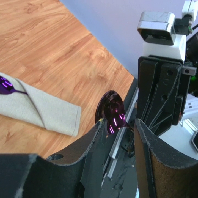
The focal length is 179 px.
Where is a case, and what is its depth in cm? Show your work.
Position in the image: (21, 105)
Edges: (12, 117), (27, 83)
Apparent span = sqrt((27 - 12)**2 + (117 - 83)**2) = 37 px
True span ~ 8.3 cm
Distance from the camera = focal length * true span / apparent span = 179 * 8.3 / 37 = 40.2 cm
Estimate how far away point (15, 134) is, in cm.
37.2
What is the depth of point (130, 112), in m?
0.67
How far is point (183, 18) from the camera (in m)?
0.21
